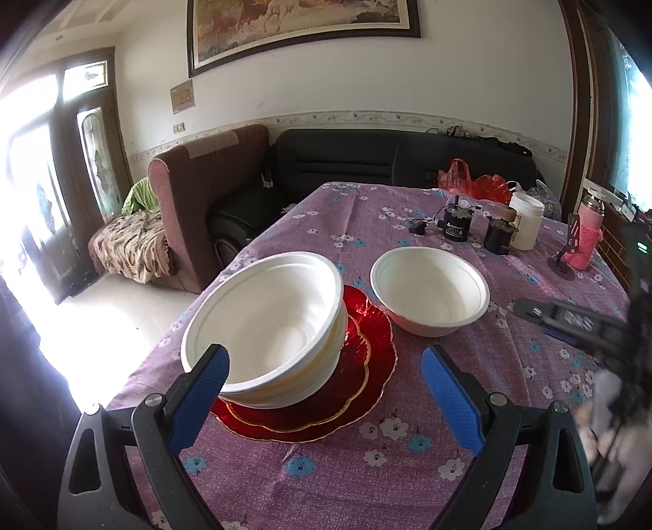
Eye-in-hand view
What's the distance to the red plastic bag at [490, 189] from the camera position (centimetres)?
Estimated at 99.9 centimetres.
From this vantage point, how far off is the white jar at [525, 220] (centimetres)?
38.1 centimetres.
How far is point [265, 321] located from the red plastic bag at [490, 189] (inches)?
They're about 49.3 inches apart.
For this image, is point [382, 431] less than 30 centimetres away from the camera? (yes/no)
yes
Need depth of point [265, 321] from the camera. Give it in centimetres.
The camera is 24.5 centimetres from point [265, 321].
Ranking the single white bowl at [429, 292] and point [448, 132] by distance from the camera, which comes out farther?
Point [448, 132], it's more distant.
